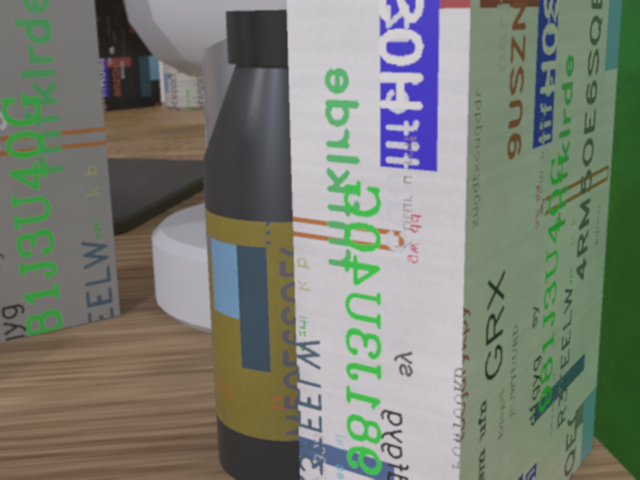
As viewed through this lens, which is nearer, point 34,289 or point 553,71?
point 553,71

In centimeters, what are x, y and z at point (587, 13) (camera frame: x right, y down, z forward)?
(6.0, -5.1, 19.6)

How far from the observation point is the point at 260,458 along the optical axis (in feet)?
0.756

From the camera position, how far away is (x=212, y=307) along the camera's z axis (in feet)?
0.765

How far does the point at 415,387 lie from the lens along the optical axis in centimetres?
16.8

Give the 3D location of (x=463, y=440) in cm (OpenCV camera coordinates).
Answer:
(2.7, 3.8, 16.7)

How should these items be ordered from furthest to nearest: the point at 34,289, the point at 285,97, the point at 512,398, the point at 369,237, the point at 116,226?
the point at 116,226 > the point at 34,289 > the point at 285,97 > the point at 512,398 > the point at 369,237

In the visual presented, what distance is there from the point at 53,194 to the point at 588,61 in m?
0.219

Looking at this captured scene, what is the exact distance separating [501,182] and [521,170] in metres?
0.010

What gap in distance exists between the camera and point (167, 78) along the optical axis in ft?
4.105

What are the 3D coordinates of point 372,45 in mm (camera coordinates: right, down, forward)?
(9, -35, 157)

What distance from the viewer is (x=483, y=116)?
155 millimetres

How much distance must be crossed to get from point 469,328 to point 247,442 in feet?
0.300

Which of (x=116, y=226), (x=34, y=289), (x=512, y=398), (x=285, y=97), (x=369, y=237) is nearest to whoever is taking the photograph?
(x=369, y=237)

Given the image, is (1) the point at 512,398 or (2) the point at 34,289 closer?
(1) the point at 512,398

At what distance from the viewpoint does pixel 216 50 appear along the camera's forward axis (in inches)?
13.52

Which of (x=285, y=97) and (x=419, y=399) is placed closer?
(x=419, y=399)

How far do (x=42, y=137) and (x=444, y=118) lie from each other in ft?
0.732

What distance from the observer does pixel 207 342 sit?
0.338 meters

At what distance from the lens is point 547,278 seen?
196mm

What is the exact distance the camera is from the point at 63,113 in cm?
33.7

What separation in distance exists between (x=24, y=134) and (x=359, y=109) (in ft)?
0.679

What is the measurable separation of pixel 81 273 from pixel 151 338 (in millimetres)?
41
